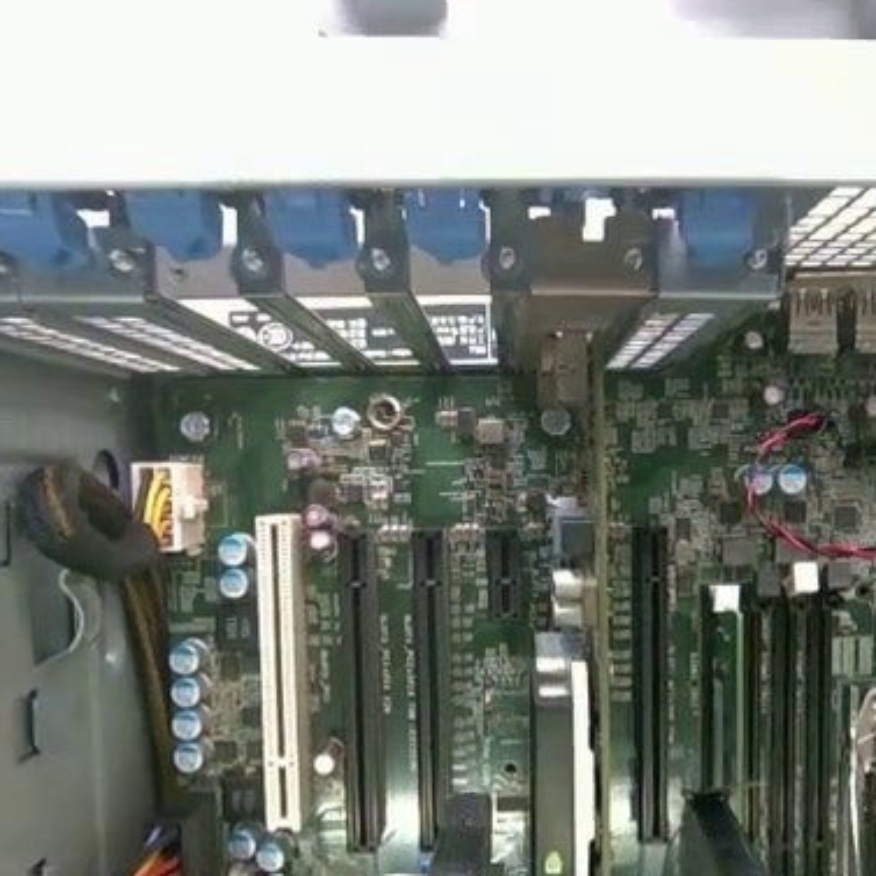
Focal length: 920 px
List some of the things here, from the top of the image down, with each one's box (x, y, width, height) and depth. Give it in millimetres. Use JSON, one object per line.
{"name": "blue plastic clip", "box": [263, 188, 97, 79], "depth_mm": 135}
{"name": "blue plastic clip", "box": [404, 188, 84, 77], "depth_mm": 136}
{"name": "blue plastic clip", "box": [676, 188, 84, 79], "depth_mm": 137}
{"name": "blue plastic clip", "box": [123, 191, 100, 72], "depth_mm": 134}
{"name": "black cable bundle", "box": [14, 462, 165, 347], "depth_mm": 191}
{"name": "white expansion slot", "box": [256, 514, 53, 318], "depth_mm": 245}
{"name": "black RAM slot", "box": [632, 527, 37, 314], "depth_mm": 256}
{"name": "black RAM slot", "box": [411, 530, 40, 320], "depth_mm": 256}
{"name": "black RAM slot", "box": [486, 530, 39, 90], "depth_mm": 257}
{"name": "black RAM slot", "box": [339, 534, 47, 319], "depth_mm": 257}

